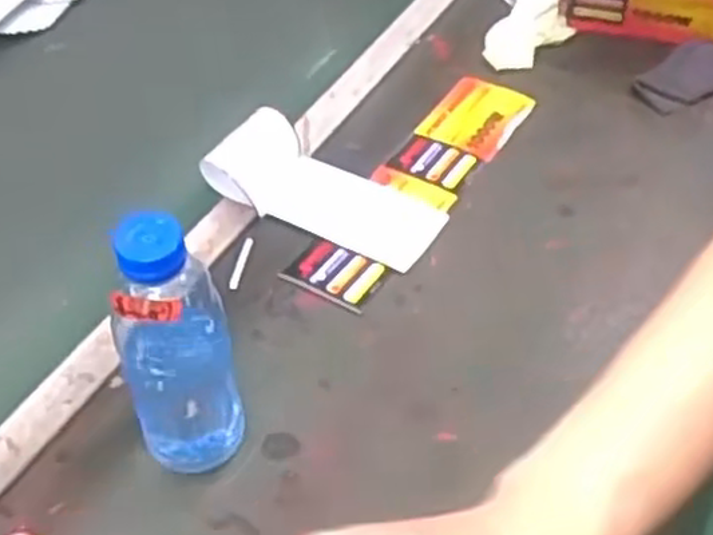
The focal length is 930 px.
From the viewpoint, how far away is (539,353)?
0.74m

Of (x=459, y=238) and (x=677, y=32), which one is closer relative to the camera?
(x=459, y=238)

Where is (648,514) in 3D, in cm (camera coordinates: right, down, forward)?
(9.2, 7.8, 29.5)

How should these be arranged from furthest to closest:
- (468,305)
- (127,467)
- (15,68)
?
(15,68), (468,305), (127,467)

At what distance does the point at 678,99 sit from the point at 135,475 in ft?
2.10

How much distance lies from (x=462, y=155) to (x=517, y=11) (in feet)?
0.84

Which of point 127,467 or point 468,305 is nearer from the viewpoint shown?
point 127,467

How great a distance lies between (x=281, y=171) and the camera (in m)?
0.85

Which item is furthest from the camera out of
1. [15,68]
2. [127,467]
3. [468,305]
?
[15,68]

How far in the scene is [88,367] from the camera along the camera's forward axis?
2.358ft

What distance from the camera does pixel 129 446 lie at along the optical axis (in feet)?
2.24

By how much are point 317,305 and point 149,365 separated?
18.7cm

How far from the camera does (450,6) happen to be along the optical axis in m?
1.04

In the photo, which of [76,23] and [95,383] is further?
[76,23]

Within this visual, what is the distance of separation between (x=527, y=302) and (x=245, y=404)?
248 mm

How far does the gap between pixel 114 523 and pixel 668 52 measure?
748 millimetres

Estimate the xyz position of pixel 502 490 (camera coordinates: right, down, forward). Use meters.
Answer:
(0.050, 0.076, 0.316)

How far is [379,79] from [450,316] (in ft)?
1.04

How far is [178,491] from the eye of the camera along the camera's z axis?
2.185 feet

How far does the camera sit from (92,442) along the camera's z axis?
675mm

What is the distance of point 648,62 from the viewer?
39.49 inches

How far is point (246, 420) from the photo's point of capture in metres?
0.69

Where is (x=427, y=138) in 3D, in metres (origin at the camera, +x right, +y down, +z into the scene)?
(0.069, -0.125, 0.906)
